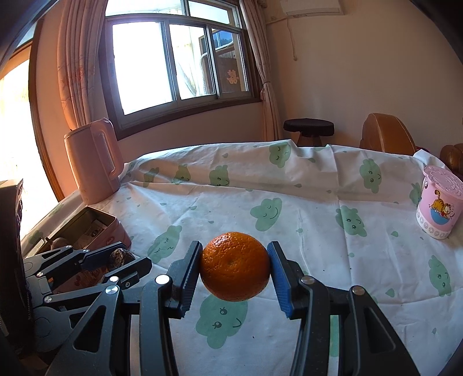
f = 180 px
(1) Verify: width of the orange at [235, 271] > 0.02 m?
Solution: Yes
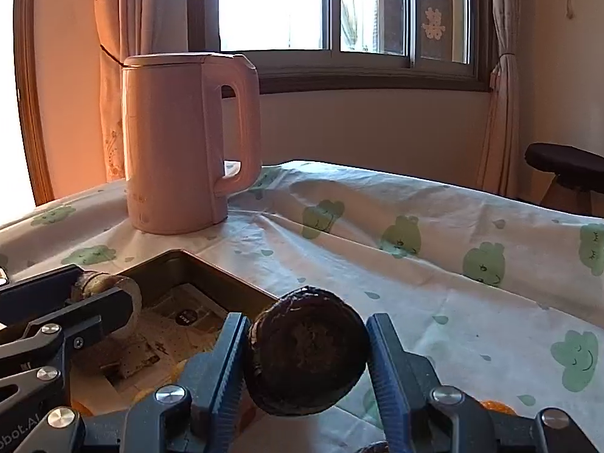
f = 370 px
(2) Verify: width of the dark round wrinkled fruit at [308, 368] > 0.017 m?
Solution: Yes
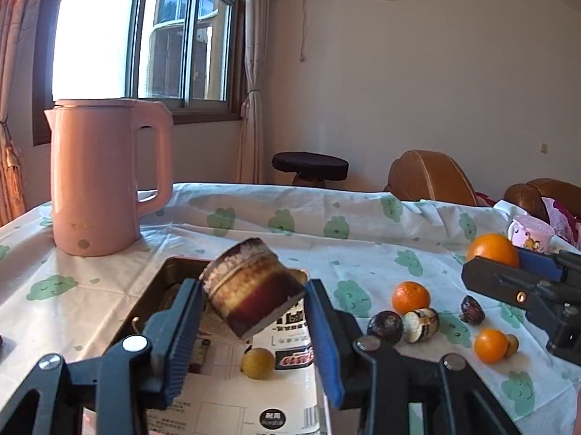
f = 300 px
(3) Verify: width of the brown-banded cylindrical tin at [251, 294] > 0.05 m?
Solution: No
